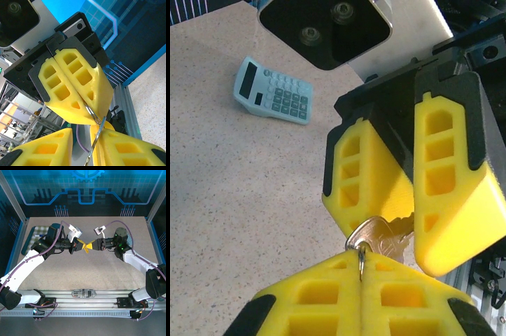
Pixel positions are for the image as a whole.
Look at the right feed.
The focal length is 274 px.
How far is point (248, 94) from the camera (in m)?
0.488
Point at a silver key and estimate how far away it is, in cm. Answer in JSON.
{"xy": [379, 238], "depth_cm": 10.8}
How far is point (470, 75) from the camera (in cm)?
10.1
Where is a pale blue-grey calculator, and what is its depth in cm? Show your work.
Position in the image: (274, 91)
Opposite edges: (235, 78), (311, 112)
Size in the image = √((311 - 235)² + (112 - 78)²) = 83 px
True size ≈ 14.8 cm
Distance = focal length · true size / size in the image = 274 · 14.8 / 83 = 48.9 cm
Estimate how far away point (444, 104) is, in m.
0.102
